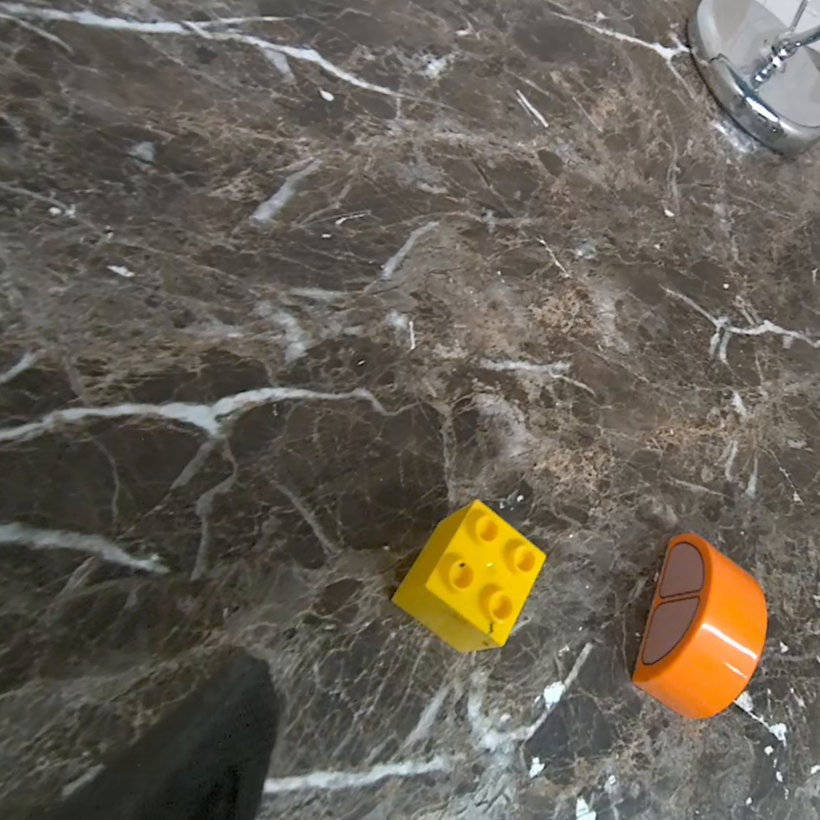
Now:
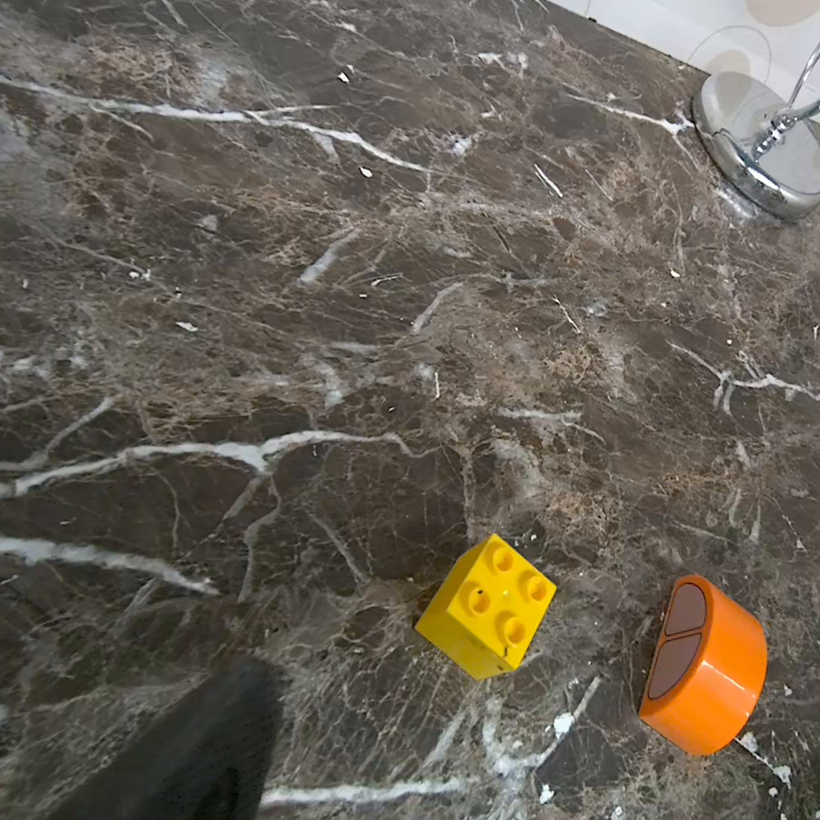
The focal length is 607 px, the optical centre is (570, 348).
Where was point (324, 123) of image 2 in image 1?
[276, 37]
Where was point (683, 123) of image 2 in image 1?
[677, 47]
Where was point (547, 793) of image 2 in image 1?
[537, 766]
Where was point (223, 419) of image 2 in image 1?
[168, 377]
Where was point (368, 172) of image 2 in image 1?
[329, 95]
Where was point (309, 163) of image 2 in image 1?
[260, 83]
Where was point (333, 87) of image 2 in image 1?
out of view
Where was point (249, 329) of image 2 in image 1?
[194, 274]
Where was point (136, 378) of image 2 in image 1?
[63, 331]
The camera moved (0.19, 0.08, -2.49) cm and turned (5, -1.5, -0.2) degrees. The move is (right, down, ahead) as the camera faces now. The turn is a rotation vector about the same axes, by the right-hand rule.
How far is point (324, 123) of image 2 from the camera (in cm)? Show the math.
Same point in image 1: (276, 37)
Lens distortion: small, but non-square pixels can throw off triangulation
Depth by eye ≈ 32.2 cm
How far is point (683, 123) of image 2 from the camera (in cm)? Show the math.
Same point in image 1: (677, 47)
Lens distortion: small, but non-square pixels can throw off triangulation
Depth by eye ≈ 51.2 cm
